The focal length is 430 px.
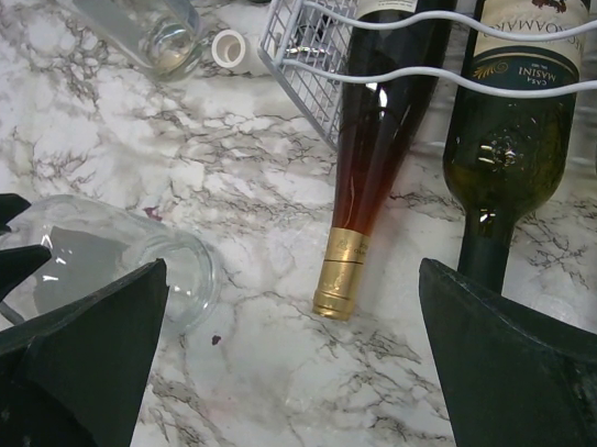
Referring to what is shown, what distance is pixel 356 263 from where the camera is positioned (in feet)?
0.99

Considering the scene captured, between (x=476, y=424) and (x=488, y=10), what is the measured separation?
11.00 inches

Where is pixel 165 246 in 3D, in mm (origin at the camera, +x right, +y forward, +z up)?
(-125, 407, -22)

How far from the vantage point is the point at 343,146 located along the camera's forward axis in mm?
319

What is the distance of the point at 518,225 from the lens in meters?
0.31

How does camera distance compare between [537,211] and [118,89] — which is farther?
[118,89]

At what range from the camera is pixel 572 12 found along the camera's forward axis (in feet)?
0.86

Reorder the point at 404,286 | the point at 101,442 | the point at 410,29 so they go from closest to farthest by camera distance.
the point at 101,442 → the point at 410,29 → the point at 404,286

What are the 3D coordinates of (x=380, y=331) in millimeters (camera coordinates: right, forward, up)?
(62, 326, -81)

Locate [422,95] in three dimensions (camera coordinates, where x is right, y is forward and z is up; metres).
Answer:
(0.089, 0.304, 0.092)

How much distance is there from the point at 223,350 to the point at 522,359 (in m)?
0.32

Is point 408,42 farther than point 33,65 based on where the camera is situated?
No

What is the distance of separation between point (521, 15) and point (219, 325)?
12.75 inches

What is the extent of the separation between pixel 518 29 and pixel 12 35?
0.67 meters

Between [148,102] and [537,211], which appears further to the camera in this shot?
[148,102]

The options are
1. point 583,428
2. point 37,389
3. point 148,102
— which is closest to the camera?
point 583,428

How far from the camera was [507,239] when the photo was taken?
0.853 feet

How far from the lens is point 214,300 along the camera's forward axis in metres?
0.38

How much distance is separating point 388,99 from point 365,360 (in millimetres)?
192

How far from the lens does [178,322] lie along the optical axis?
39.2cm

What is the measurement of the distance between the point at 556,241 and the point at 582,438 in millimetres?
274

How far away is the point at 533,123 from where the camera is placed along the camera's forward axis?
0.25 m

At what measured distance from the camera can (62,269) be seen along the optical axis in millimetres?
254
